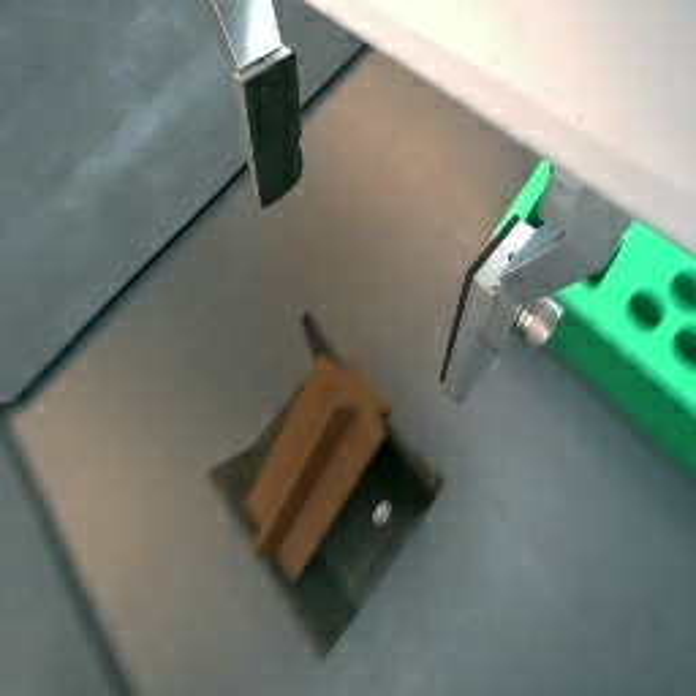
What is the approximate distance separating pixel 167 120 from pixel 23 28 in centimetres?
11.1

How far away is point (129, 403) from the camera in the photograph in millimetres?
357

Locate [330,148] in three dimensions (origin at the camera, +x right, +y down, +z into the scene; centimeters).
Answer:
(-1.0, -14.6, 41.3)

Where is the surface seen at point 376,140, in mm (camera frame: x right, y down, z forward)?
(35, -151, 410)

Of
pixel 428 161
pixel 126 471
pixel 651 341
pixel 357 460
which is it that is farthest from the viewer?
pixel 428 161

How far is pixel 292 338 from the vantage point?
1.178ft

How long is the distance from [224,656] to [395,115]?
1.248ft

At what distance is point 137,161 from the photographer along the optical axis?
37.2 centimetres

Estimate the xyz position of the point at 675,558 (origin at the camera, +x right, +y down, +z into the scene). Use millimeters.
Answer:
(227, 107, 284)

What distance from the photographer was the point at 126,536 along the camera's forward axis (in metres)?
0.326

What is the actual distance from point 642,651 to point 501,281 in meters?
0.281

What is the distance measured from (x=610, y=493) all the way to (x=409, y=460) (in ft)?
0.514

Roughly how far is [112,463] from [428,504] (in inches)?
9.92

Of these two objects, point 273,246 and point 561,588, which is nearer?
point 561,588

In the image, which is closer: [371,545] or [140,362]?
[371,545]

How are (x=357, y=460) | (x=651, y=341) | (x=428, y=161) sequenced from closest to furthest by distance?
(x=357, y=460), (x=651, y=341), (x=428, y=161)

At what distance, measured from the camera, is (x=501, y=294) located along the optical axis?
101 mm

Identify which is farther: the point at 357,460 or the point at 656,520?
the point at 656,520

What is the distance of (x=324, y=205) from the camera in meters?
0.394

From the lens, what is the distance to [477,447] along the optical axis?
1.046 feet

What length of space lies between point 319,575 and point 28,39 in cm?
38.2

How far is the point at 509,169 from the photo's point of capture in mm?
385

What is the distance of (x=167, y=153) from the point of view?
0.380 metres
